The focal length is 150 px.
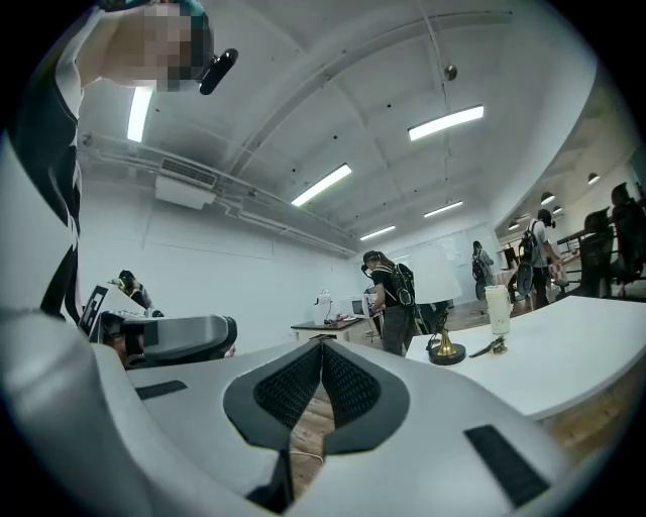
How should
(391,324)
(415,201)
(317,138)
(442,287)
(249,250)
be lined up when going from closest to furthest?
(442,287)
(391,324)
(317,138)
(249,250)
(415,201)

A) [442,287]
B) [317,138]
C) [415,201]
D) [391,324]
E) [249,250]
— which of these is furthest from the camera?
[415,201]

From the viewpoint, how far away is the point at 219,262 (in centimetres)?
246.0

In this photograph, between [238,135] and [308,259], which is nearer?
[238,135]

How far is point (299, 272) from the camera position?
3.845m

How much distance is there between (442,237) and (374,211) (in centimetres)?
250.6

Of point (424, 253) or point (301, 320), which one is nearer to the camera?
point (424, 253)

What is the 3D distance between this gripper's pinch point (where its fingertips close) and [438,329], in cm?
52.9

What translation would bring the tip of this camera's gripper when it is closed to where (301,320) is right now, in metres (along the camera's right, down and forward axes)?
(-0.511, 1.369, 3.331)

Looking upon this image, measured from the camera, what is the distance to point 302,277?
12.719ft

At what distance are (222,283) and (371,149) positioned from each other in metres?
3.721

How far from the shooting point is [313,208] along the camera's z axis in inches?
164.39

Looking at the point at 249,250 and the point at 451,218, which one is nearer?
the point at 249,250

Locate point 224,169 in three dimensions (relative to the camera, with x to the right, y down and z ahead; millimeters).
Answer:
(-1633, -1510, 2050)

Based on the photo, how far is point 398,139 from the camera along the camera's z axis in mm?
2270

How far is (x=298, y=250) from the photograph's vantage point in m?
4.034

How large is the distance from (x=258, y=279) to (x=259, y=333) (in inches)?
42.49

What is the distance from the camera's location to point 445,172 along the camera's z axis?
119.43 inches

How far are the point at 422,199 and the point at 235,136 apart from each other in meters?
4.878

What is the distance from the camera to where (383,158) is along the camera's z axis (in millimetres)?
2709

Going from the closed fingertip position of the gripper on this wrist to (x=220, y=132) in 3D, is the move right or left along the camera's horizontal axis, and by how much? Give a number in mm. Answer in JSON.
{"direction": "left", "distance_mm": 1429}

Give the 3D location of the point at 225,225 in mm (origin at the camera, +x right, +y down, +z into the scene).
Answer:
(-1935, -686, 2690)

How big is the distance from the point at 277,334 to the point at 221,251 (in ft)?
6.427

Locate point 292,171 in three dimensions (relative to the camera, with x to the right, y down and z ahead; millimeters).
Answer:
(-622, -1785, 2773)

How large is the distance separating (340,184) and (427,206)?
3392 millimetres

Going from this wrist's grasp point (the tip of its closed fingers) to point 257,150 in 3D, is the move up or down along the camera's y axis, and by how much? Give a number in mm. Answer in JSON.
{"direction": "up", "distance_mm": 1718}

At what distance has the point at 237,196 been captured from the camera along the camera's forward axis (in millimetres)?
2363
